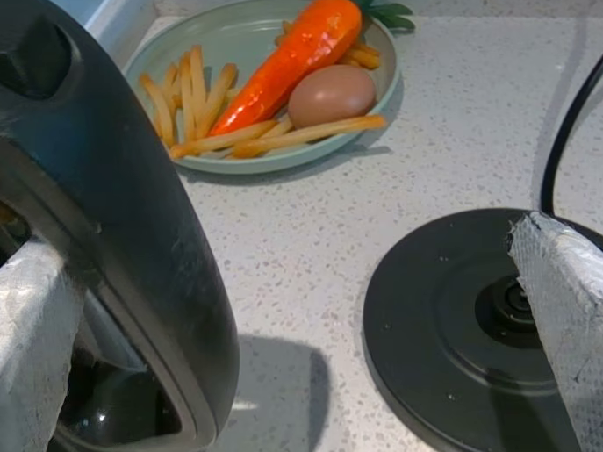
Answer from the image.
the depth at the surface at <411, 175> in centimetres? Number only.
35.6
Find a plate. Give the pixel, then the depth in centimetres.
<236, 35>, 45.9 cm
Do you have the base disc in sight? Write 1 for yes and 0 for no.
1
